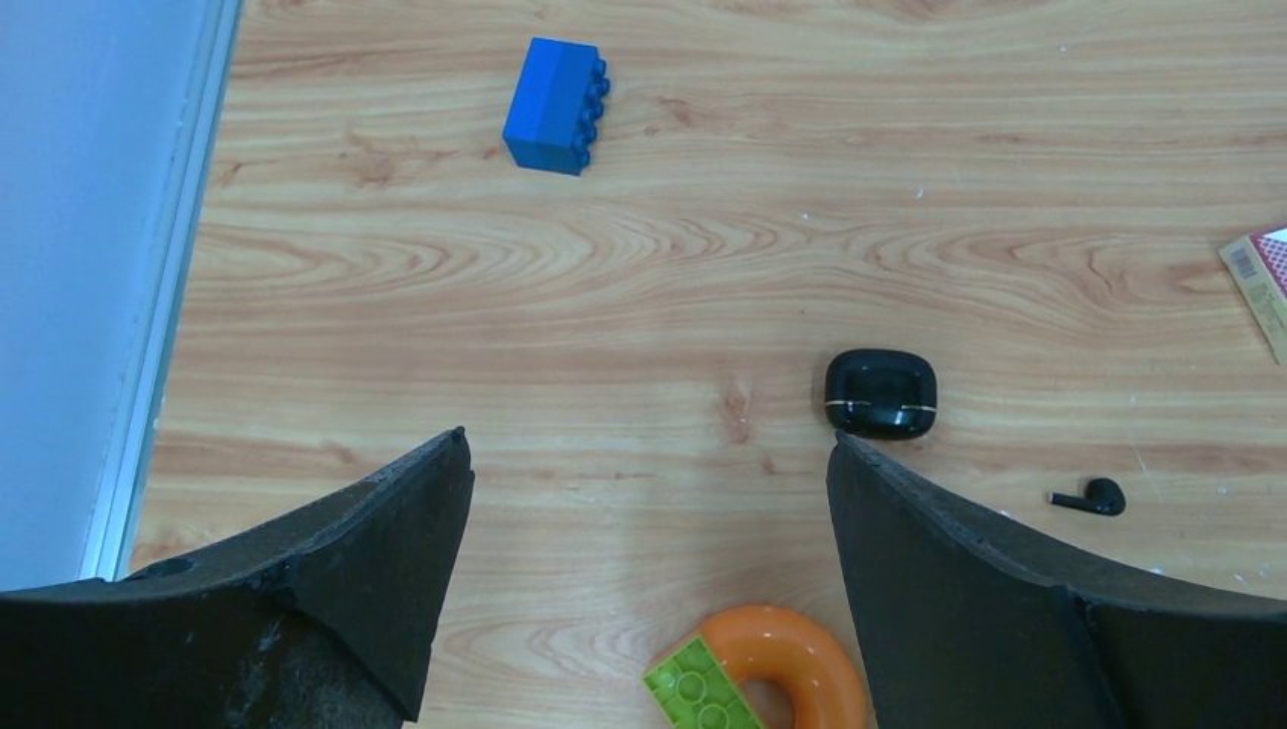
Q1. Please tell me how long the blue brick at [556, 110] is. In centimetres, please.
A1. 7.1 centimetres

Q2. Can you estimate how far the blue brick at [556, 110] is from the orange arch at [770, 646] in centimetres?
A2. 29.3 centimetres

Q3. Depth reading at the blue brick at [556, 110] in centimetres?
A3. 35.3 centimetres

Q4. 7 centimetres of clearance, enough for the blue brick at [556, 110]?
A4. Yes

